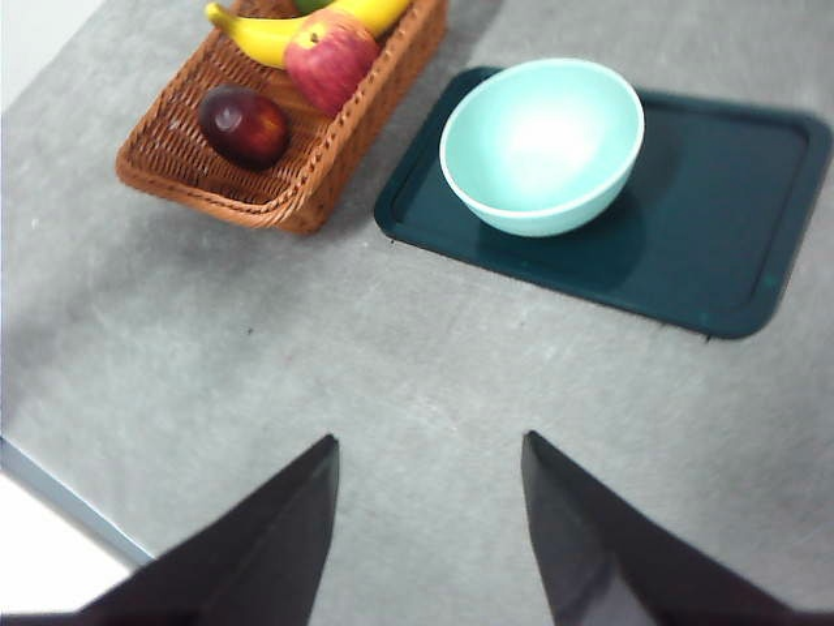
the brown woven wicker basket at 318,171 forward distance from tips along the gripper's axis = 29.4cm
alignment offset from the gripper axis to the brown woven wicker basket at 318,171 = 7.3cm left, then 1.7cm up
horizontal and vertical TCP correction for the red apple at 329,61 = 7.2cm left, then 8.6cm up
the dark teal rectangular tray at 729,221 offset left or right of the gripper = 17.9cm right
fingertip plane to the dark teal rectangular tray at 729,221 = 24.3cm
